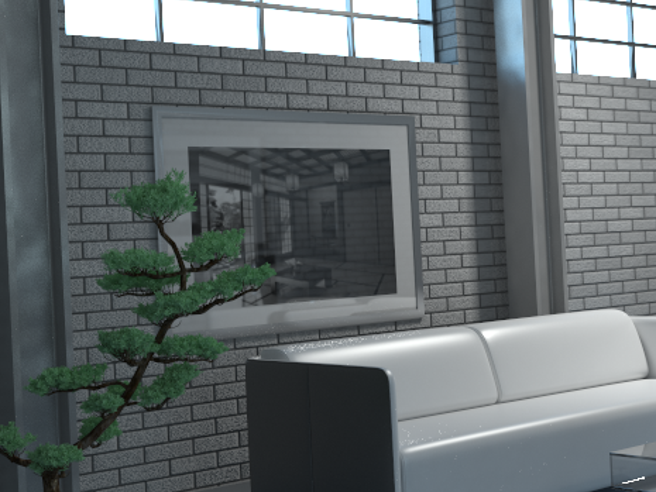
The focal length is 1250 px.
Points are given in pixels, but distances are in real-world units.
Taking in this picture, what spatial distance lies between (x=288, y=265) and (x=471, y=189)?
4.14 feet

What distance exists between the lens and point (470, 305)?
21.2ft

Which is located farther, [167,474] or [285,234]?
[285,234]

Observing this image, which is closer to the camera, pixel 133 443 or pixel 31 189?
pixel 31 189

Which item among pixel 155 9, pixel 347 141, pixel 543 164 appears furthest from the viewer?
pixel 543 164

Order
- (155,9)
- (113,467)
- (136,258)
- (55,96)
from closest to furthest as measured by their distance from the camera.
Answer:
(136,258) < (55,96) < (113,467) < (155,9)

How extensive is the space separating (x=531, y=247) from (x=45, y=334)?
264cm

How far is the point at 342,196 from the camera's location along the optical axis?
19.5 ft

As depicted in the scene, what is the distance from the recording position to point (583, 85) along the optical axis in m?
7.07

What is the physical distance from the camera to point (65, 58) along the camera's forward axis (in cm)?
512

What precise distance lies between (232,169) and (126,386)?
5.54 feet

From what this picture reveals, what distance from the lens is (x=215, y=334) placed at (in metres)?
5.49

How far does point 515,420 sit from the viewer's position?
4.77m

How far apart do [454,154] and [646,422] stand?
6.19 feet

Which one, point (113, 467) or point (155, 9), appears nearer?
point (113, 467)

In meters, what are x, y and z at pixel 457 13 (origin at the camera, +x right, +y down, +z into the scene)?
(0.68, -1.21, 6.48)

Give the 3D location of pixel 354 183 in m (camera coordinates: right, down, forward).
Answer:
(0.13, -0.30, 6.00)

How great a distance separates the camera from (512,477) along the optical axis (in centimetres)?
465

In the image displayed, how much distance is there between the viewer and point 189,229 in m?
5.43

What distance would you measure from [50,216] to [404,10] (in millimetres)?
2496

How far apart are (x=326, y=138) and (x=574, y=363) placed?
1563mm

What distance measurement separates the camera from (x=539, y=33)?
6529 millimetres

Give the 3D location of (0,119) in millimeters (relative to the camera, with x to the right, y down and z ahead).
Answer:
(-1190, -464, 4632)
